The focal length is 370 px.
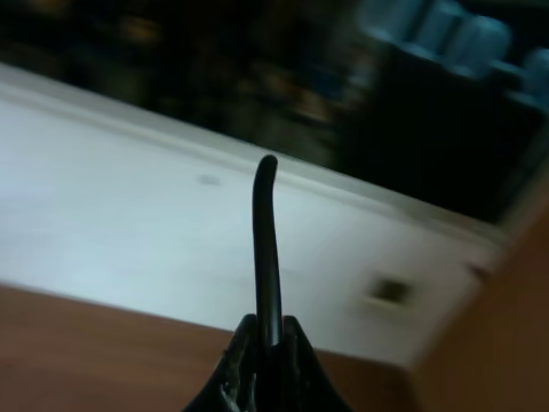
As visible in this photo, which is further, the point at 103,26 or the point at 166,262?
the point at 166,262

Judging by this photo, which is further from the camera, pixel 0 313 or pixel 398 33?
pixel 0 313

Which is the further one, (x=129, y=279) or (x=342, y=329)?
(x=342, y=329)

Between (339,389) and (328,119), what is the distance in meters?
0.550

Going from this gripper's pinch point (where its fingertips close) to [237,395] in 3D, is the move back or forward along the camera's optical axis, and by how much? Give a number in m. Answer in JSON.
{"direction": "back", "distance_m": 0.037}

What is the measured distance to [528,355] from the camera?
64.2cm

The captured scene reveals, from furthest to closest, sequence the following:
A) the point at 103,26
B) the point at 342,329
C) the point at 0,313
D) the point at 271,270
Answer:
the point at 342,329 > the point at 0,313 > the point at 103,26 > the point at 271,270

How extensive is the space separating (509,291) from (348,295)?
305 millimetres

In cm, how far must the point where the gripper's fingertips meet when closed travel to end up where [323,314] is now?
71.4

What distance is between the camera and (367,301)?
763mm

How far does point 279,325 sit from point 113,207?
23.65 inches

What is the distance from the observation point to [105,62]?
556 mm

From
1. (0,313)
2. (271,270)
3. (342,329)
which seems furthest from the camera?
(342,329)

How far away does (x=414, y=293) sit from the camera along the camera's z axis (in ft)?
2.486

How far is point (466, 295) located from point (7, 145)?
879 millimetres

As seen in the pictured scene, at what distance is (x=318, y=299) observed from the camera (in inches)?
29.66

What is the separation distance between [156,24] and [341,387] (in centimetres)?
75.8

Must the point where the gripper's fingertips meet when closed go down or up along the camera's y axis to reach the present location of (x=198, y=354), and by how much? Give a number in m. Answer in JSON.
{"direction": "down", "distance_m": 0.252}

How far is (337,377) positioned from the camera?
0.801 m

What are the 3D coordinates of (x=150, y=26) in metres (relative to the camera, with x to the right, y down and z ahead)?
(-0.182, -0.262, 0.538)

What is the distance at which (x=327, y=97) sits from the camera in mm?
606

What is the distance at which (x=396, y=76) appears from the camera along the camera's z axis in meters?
0.594

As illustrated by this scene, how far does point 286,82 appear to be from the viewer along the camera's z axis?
1.937 feet

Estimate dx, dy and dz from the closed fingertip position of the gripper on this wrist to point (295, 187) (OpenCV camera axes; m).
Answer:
(0.036, -0.066, 0.526)

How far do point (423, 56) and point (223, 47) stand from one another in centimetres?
31.2

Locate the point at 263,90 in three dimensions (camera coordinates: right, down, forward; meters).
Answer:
(-0.017, -0.184, 0.595)

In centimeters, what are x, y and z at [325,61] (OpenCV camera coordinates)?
(7.9, -22.5, 57.7)
